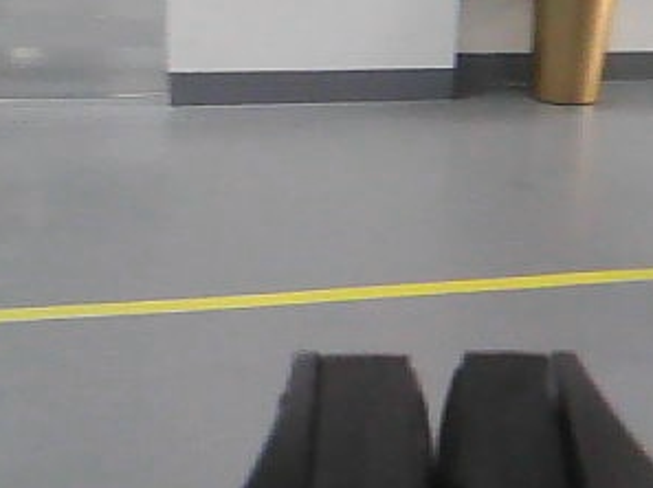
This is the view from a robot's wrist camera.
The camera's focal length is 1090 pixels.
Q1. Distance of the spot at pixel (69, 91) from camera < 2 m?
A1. no

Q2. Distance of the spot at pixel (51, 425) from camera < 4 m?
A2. yes

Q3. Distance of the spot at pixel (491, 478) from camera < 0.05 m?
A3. no

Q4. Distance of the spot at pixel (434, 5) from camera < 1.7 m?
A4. no

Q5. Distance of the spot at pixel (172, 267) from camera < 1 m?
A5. no

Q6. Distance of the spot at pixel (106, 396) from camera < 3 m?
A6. yes

